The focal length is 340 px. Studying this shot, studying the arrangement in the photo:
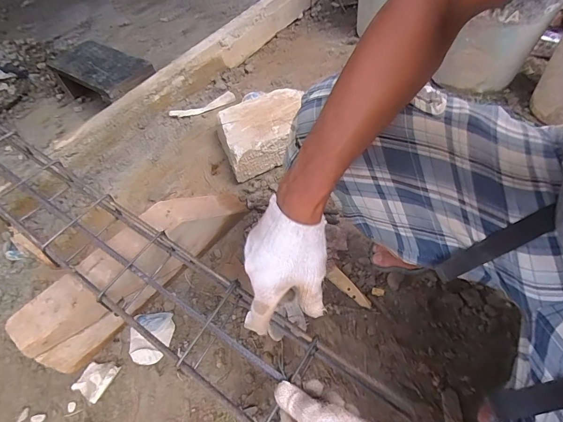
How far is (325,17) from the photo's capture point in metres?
1.392

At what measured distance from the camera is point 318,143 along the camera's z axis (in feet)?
1.129

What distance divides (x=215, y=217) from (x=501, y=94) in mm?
950

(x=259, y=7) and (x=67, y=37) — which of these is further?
(x=67, y=37)

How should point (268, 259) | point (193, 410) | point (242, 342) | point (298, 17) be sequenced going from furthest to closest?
point (298, 17) → point (242, 342) → point (193, 410) → point (268, 259)

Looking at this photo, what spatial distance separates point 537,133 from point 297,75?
0.882 meters

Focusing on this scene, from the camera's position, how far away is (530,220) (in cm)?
38.0

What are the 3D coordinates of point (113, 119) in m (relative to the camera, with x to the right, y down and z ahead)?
(-0.438, -0.239, 0.878)

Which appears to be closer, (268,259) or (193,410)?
(268,259)

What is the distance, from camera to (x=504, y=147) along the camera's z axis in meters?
0.403

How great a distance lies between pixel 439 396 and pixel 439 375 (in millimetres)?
36

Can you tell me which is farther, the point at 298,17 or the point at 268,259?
the point at 298,17

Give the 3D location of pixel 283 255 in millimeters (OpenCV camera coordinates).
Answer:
(2, 46, 353)

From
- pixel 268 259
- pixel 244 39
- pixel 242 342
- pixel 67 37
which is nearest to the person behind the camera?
pixel 268 259

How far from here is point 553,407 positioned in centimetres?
33.0

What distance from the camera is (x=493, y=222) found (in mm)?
390

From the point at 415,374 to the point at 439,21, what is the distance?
554 mm

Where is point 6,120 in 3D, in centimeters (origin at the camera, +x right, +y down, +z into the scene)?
(-98.5, -32.5, 120.1)

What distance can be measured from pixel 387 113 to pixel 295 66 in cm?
94.2

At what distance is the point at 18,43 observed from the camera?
4.825 feet

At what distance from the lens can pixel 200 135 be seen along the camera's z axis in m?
0.985

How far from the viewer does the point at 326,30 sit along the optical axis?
1.338 meters

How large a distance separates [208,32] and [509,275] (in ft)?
5.246
